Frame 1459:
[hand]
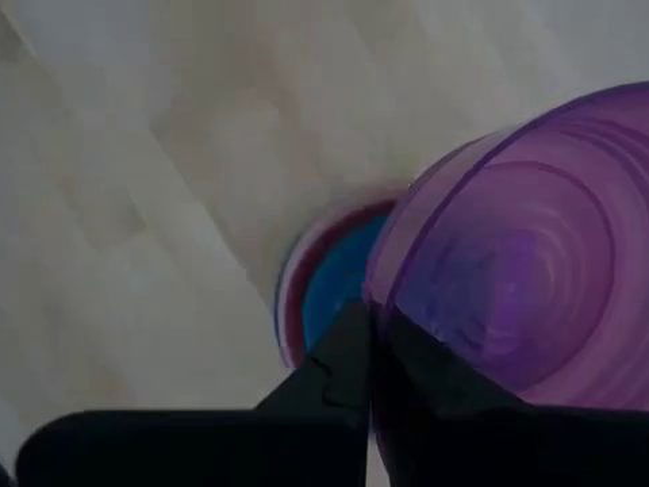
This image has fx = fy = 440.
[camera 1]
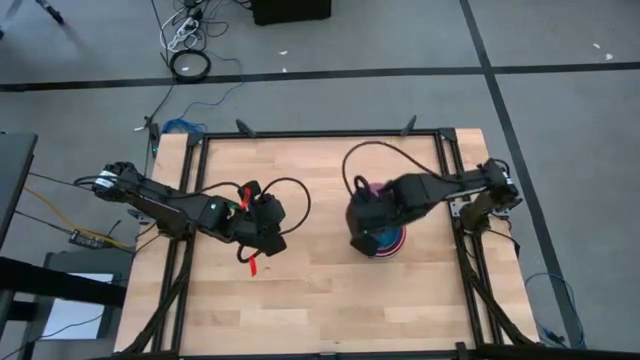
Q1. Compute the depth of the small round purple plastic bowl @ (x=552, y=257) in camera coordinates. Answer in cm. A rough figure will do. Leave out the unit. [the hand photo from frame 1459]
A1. 15

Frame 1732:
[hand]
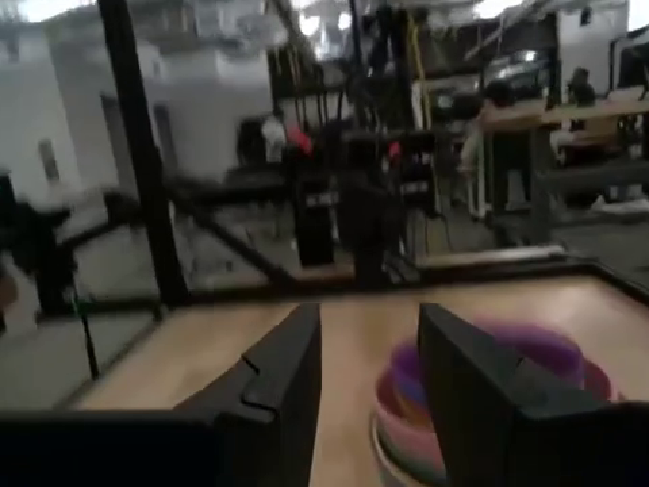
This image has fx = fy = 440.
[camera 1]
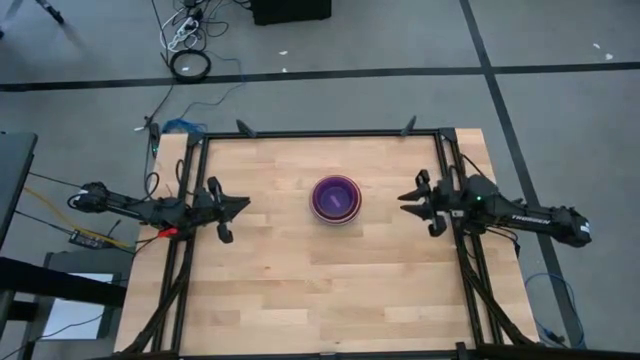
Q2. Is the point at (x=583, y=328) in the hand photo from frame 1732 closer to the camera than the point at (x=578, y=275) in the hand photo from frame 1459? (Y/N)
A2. N

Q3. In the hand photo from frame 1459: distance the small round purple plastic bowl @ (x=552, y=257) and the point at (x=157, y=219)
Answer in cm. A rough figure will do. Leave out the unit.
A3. 28

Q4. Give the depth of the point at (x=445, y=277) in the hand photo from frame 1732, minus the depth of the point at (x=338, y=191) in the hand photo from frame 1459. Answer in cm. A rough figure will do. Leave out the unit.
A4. 42

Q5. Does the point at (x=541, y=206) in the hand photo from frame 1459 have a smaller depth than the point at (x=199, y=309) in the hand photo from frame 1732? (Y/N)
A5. Y

